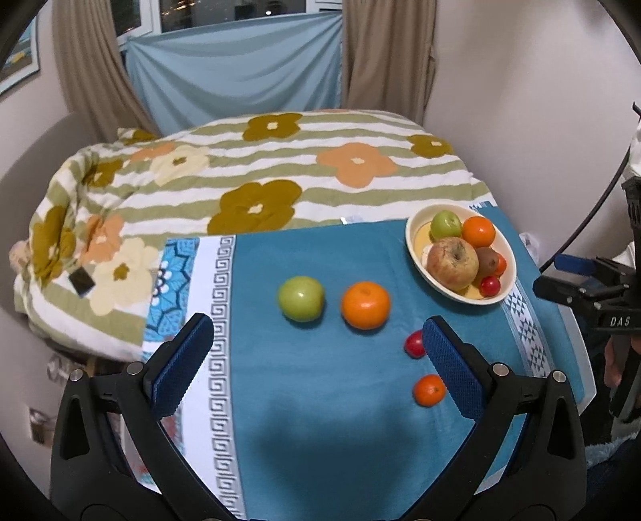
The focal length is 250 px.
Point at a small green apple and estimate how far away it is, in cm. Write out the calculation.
Position in the image: (301, 295)
Edge pixels: (278, 299), (324, 299)
Span in pixels = 324 - 278 = 46 px
Real span: about 5.1 cm
Distance = focal length * real span / span in pixels = 250 * 5.1 / 46 = 27.7 cm
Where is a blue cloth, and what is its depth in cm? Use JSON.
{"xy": [194, 76], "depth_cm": 106.1}
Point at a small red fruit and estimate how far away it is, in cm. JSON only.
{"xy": [412, 346], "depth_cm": 24.8}
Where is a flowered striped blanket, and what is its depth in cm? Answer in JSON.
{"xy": [232, 176], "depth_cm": 80.5}
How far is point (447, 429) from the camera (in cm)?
19.3
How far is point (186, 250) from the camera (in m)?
0.36
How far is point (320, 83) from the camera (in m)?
1.29
